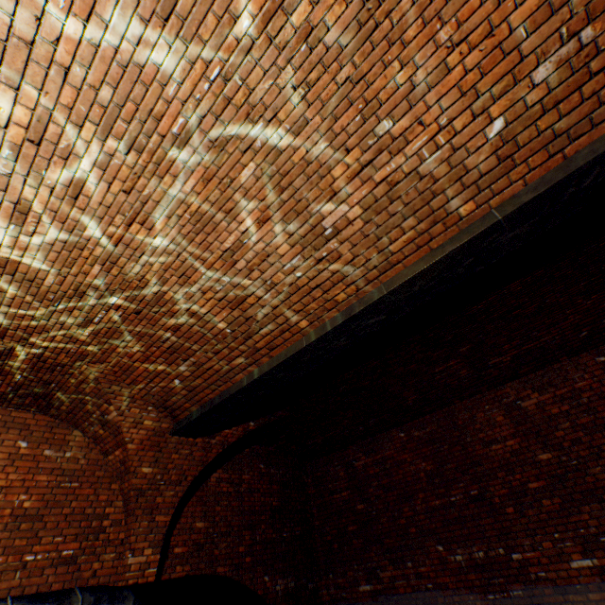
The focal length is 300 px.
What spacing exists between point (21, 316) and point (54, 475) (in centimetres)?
319

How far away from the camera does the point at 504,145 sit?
8.22 feet

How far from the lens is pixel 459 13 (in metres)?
1.99

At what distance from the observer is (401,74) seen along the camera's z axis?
7.20 feet

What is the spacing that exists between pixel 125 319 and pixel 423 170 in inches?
147

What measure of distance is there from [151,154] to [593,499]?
25.6 ft

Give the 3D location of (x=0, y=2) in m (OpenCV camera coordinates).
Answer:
(-1.64, -1.63, 1.64)

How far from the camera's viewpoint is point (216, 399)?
4.92 m

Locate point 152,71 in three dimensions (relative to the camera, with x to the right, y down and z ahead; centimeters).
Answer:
(-100, -154, 202)

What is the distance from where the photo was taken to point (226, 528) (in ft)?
21.2

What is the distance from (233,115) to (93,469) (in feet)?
20.5

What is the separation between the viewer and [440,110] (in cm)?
235

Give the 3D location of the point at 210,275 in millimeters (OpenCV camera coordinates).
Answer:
(-1033, -302, 3391)

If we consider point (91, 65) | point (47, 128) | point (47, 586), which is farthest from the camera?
point (47, 586)

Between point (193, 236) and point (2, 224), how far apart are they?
156cm

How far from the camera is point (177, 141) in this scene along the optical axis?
2.36 meters

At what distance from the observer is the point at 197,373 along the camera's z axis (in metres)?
4.62

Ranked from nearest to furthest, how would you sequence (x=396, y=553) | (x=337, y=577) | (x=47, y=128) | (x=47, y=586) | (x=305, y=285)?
(x=47, y=128) < (x=305, y=285) < (x=47, y=586) < (x=396, y=553) < (x=337, y=577)

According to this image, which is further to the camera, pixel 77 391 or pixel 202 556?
pixel 202 556

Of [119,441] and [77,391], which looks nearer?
[77,391]

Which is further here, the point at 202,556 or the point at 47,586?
the point at 202,556

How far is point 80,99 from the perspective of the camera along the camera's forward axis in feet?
6.75

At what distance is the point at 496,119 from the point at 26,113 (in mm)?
3426
